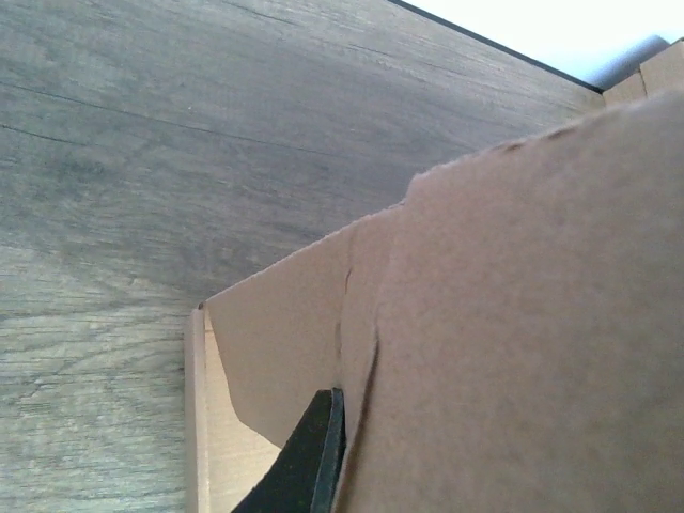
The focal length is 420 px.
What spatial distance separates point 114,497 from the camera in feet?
0.719

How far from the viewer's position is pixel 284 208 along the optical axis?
319mm

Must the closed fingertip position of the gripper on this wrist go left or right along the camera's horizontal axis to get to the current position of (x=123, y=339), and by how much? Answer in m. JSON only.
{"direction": "left", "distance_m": 0.132}

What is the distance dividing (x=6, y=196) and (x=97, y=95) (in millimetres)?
91

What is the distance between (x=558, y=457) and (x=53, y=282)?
0.271 meters

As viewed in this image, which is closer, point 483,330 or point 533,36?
point 483,330

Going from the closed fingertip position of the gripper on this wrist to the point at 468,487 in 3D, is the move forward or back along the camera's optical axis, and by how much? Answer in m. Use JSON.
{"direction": "back", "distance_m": 0.039}

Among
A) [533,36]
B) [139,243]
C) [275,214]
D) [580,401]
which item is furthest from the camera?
[533,36]

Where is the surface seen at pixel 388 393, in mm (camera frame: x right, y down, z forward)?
(7, 24, 74)

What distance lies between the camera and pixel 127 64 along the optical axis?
30.2cm

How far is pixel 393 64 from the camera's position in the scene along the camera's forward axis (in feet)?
1.407

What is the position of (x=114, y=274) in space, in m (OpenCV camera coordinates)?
(-0.141, 0.009, 0.254)

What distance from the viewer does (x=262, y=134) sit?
13.08 inches

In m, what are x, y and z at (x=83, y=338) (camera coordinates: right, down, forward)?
(-0.149, 0.044, 0.236)

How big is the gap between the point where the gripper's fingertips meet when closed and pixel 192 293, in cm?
20.2

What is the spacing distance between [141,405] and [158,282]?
7.4 cm

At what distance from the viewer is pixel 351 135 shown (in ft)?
1.220

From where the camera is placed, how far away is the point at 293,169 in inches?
13.16

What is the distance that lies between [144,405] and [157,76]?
0.764 feet

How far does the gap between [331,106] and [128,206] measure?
0.194 metres

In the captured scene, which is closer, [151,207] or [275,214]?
[151,207]

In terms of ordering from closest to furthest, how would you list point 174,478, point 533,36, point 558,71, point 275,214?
point 174,478 < point 275,214 < point 533,36 < point 558,71

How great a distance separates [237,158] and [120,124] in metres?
0.081

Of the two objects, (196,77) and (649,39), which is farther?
(649,39)

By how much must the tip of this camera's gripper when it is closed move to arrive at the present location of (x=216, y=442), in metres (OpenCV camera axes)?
(-0.071, 0.064, 0.129)

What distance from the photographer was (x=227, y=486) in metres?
0.222

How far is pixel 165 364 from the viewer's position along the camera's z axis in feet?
0.820
